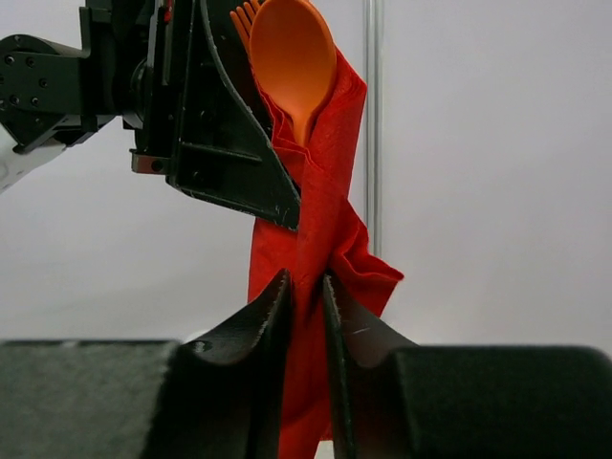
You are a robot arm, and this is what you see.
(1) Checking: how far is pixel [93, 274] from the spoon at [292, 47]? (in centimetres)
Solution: I get 71cm.
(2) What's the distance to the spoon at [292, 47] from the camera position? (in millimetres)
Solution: Estimated at 145mm.
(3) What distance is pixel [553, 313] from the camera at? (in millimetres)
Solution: Maybe 539mm.
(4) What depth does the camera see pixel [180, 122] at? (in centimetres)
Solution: Looks like 18cm.
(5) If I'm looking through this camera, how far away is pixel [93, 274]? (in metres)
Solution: Pixel [93, 274] sits about 0.71m away.
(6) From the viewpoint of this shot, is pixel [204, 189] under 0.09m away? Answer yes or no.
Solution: no
